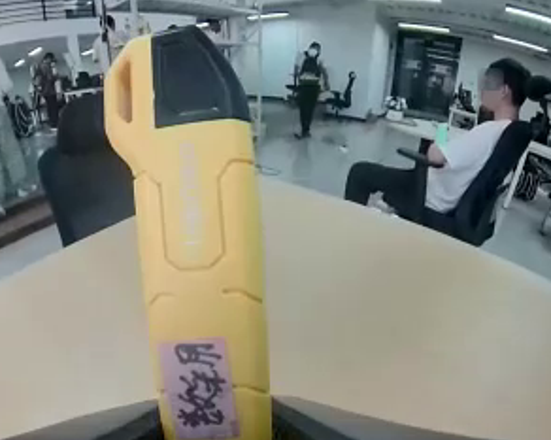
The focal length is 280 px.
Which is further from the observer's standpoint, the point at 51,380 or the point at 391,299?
the point at 391,299

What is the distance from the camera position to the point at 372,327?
1.362ft

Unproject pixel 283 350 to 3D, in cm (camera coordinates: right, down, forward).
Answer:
(1.6, 17.6, 36.5)

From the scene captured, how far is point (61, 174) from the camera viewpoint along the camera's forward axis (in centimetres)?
69.7

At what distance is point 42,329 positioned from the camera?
13.11 inches

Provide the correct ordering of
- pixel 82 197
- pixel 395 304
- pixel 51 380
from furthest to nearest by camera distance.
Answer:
pixel 82 197
pixel 395 304
pixel 51 380

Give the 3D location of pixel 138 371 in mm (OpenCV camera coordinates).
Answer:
(-173, 196, 308)

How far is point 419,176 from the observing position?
1.458 m

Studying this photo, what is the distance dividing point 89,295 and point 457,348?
23.91 inches

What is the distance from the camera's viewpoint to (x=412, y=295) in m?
0.484

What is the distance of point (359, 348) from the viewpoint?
379 millimetres

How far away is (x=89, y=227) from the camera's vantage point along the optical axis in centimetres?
75.5

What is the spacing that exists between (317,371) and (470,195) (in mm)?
1330

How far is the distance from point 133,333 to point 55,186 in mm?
615

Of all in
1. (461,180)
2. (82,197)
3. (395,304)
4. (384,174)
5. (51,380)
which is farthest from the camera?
(384,174)

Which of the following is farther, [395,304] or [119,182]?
[119,182]

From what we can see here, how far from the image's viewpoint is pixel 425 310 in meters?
0.453

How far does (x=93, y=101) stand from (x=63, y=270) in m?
0.523

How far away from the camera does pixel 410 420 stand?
29.1 cm

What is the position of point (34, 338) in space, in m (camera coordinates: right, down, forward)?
(-0.364, 0.177, 0.315)

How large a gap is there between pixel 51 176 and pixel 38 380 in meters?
0.650

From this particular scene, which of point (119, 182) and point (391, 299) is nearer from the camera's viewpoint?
point (391, 299)

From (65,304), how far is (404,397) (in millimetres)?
537
